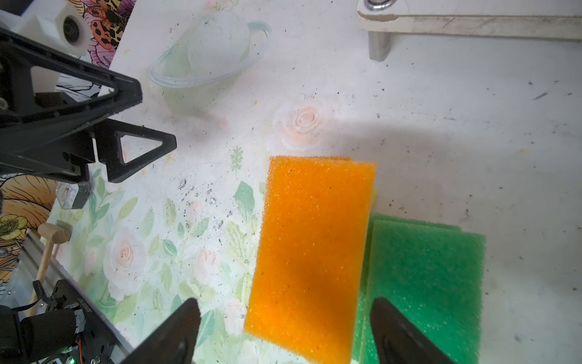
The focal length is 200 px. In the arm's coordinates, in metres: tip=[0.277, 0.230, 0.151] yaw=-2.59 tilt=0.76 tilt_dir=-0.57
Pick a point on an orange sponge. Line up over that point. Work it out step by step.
Orange sponge: pixel (306, 281)
Going straight down, the gripper lands at: (307, 290)
Error right in the picture ≈ 0.000 m
Error up in the picture ≈ 0.005 m
Picture right, in the arm's axes = (cos(yaw), sin(yaw)) = (cos(-2.59), sin(-2.59)) = (-0.852, -0.524)
Picture up, in the arm's axes = (-sin(yaw), cos(yaw)) = (0.524, -0.852)
Move = error right × picture right + error up × picture up = 0.000 × (-0.852, -0.524) + 0.005 × (0.524, -0.852) = (0.003, -0.004) m
Goal = tip + move = (0.277, 0.230) + (0.003, -0.004) = (0.280, 0.226) m
Length of the move = √(0.003² + (-0.004)²) = 0.005 m
Lined up before moving (within 0.02 m)? 0.005 < 0.02, so yes
